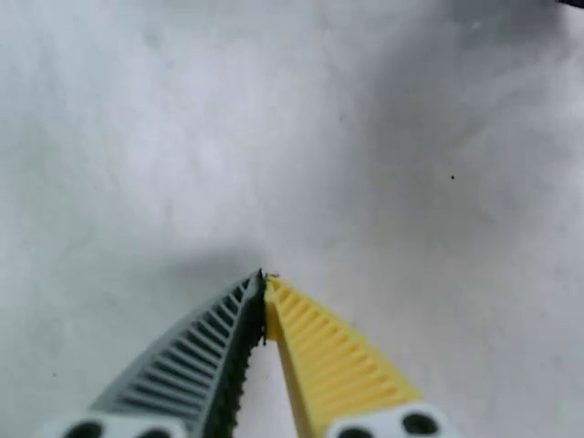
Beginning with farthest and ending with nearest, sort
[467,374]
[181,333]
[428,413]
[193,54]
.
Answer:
[193,54] → [467,374] → [181,333] → [428,413]

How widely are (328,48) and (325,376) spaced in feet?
0.375

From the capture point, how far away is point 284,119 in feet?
0.487

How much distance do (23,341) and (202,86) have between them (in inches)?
4.37

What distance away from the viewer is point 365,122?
14.6cm

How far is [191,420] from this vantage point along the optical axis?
7.5cm

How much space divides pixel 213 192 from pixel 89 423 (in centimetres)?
8.8

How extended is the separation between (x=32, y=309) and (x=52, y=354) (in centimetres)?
1.8

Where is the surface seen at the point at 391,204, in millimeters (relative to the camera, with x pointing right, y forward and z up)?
(34, 142, 5)

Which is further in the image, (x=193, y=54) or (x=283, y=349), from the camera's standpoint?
(x=193, y=54)

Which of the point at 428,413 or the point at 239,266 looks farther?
the point at 239,266

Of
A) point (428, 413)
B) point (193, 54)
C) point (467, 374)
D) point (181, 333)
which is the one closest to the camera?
point (428, 413)

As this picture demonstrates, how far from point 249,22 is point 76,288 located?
11.5cm

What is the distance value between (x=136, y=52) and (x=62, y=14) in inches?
1.41

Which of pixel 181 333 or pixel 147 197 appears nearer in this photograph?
pixel 181 333

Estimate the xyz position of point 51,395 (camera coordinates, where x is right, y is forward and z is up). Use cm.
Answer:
(-8.3, 14.2, -6.1)

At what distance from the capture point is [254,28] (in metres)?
0.154

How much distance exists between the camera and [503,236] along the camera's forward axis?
0.451 feet

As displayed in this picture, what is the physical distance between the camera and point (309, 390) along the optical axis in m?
0.086

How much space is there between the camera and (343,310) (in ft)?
0.454

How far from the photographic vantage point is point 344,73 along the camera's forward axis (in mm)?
149

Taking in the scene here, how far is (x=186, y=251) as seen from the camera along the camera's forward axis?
0.145 metres

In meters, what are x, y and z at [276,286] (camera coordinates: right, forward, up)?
(-0.005, 0.120, -0.019)
